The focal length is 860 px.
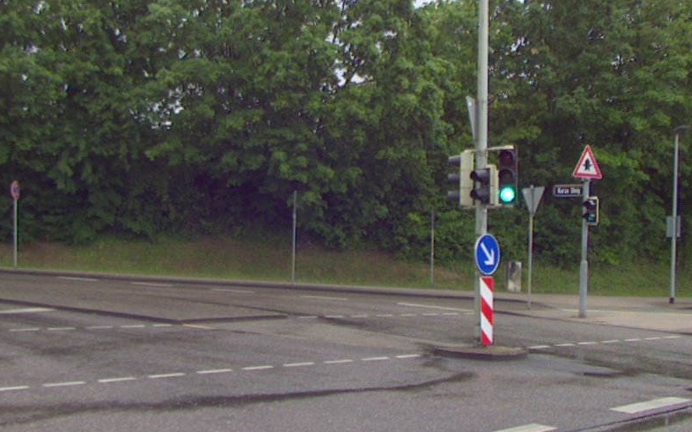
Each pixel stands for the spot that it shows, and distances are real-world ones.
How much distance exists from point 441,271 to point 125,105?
14417 millimetres

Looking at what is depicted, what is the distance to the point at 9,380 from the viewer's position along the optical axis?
9.47 meters

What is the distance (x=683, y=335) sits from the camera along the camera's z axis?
17317 millimetres

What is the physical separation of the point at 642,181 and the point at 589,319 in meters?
21.9

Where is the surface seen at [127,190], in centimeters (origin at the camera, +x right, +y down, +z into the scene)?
(-906, -101, 3498)

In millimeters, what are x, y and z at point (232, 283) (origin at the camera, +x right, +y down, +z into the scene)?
(-3744, 2111, 27947)

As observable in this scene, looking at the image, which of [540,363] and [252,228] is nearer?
[540,363]

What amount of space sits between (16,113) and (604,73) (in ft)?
81.1

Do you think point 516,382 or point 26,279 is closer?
point 516,382

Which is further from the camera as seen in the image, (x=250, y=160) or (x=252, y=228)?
(x=252, y=228)

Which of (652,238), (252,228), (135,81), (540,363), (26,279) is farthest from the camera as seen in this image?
(652,238)

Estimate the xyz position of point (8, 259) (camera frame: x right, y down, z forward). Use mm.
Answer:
(-12731, 1568, 31303)

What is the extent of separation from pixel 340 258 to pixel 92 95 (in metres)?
11.8

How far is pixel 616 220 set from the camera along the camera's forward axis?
40.6m

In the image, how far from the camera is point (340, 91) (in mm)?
31771

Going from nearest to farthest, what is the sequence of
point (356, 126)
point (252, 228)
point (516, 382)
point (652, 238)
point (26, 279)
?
point (516, 382) < point (26, 279) < point (356, 126) < point (252, 228) < point (652, 238)

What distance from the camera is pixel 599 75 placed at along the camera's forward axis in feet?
126

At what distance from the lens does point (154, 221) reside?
35260 mm

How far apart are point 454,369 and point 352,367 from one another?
132 centimetres

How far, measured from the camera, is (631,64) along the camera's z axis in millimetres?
42366

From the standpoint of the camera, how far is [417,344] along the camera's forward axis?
45.9 ft

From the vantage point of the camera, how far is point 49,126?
3180 cm

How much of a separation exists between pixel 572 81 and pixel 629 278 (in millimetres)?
8710
